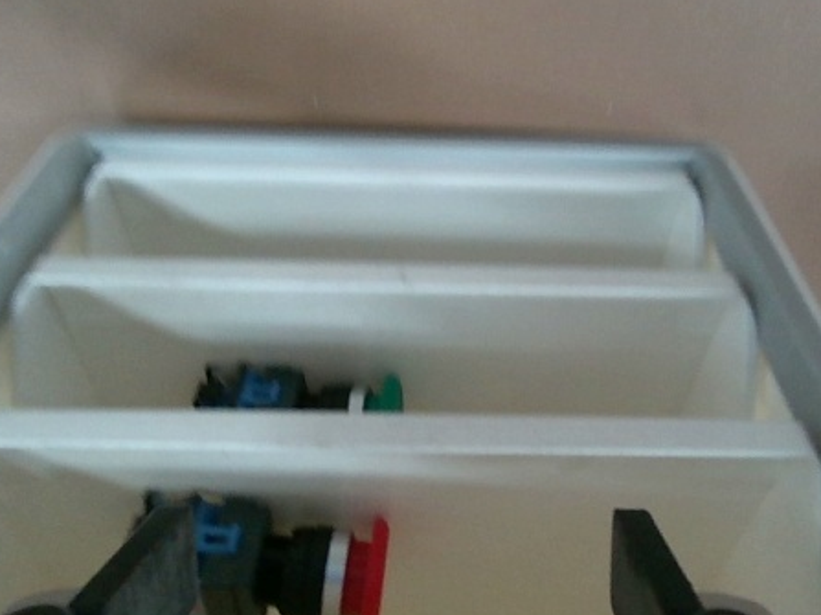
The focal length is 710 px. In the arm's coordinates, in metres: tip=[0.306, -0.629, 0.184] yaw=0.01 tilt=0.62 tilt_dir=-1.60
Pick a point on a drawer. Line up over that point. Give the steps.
Drawer: pixel (404, 448)
Going straight down, the gripper lands at: (432, 153)
Error right in the image ≈ -0.003 m
Error up in the image ≈ -0.013 m
Image right, in the arm's axes = (cos(yaw), sin(yaw)) = (cos(0.01), sin(0.01)) = (1.000, 0.010)
Image up, in the arm's axes = (-sin(yaw), cos(yaw)) = (-0.010, 1.000)
Move = error right × image right + error up × image up = -0.003 × (1.000, 0.010) + (-0.013) × (-0.010, 1.000) = (-0.003, -0.013) m
New position = tip + move = (0.306, -0.629) + (-0.003, -0.013) = (0.303, -0.642) m
Length of the move = √((-0.003)² + (-0.013)²) = 0.013 m
Already lined up (within 0.02 m)? 0.013 < 0.02, so yes
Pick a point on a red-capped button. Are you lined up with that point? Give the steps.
Red-capped button: pixel (305, 573)
Going straight down, the gripper lands at: (432, 153)
Error right in the image ≈ -0.033 m
Error up in the image ≈ -0.050 m
Image right, in the arm's axes = (cos(yaw), sin(yaw)) = (cos(0.01), sin(0.01)) = (1.000, 0.010)
Image up, in the arm's axes = (-sin(yaw), cos(yaw)) = (-0.010, 1.000)
Move = error right × image right + error up × image up = -0.033 × (1.000, 0.010) + (-0.050) × (-0.010, 1.000) = (-0.033, -0.050) m
New position = tip + move = (0.306, -0.629) + (-0.033, -0.050) = (0.273, -0.679) m
Length of the move = √((-0.033)² + (-0.050)²) = 0.060 m
Lined up (within 0.02 m)? 0.060 ≥ 0.02, so no
